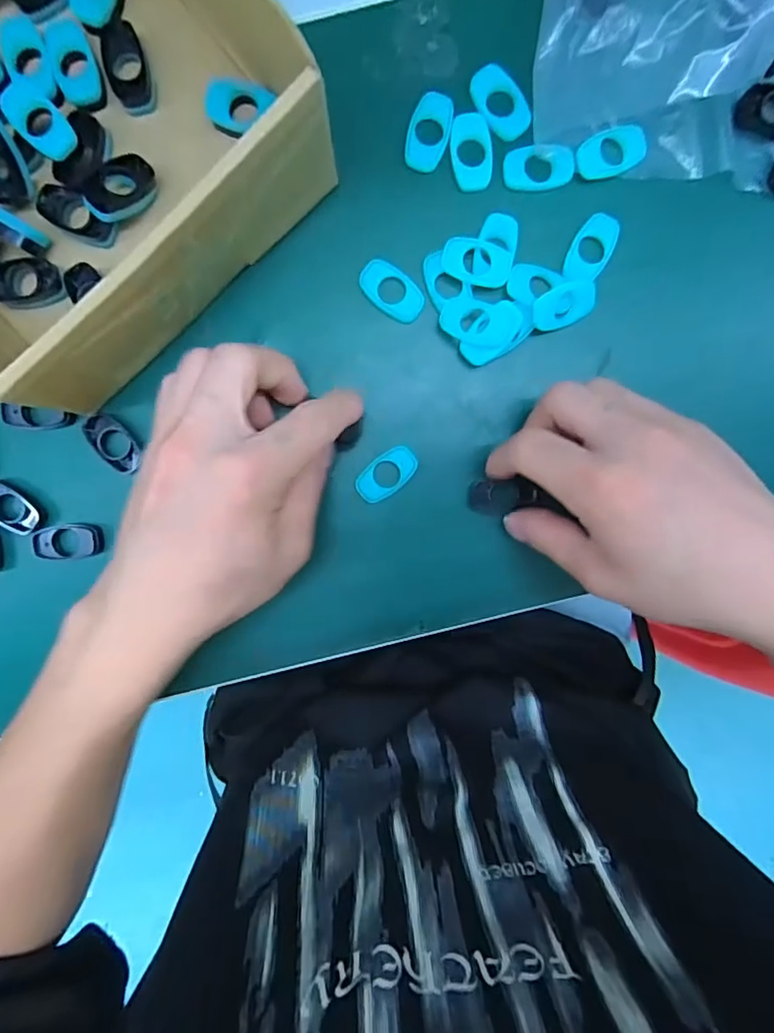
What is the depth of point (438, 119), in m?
0.241
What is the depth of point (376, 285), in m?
0.251
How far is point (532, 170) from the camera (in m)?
0.243
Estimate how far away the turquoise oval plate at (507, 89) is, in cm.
24.2
